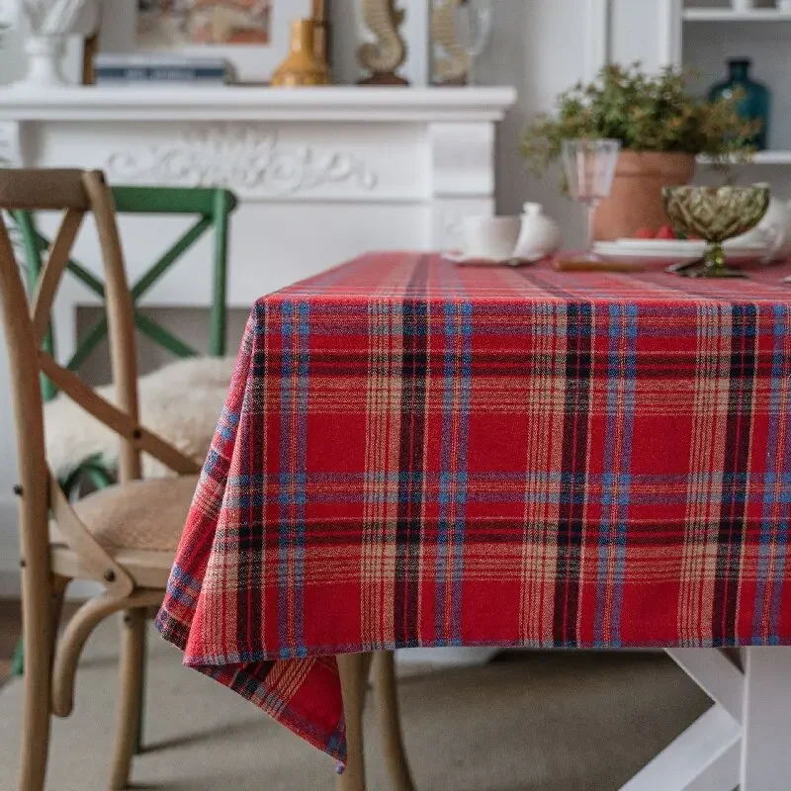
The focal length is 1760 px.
Question: Can you tell how far the chair seat cushion at (x=161, y=412) is from the camera?
Answer: 3.19 m

Question: Which is nearer to the camera, would you say: the white plate at (x=675, y=249) or the blue glass bottle?
Answer: The white plate

Question: Could you figure out which of the terracotta pot and the spot at (x=424, y=205) is farther away?
Answer: The spot at (x=424, y=205)

Question: Could you estimate how far the stemmed wine glass at (x=590, y=178) is from the camera?
Answer: 2.76 m

Question: Estimate the distance that separates the terracotta pot at (x=640, y=193) and the white plate at (x=675, y=249).
Answer: 0.40 m

Question: Find the real distance, not the image one, between the green glass goblet at (x=715, y=220) and the stemmed wine glass at (x=590, y=178).
Answer: 0.34 m

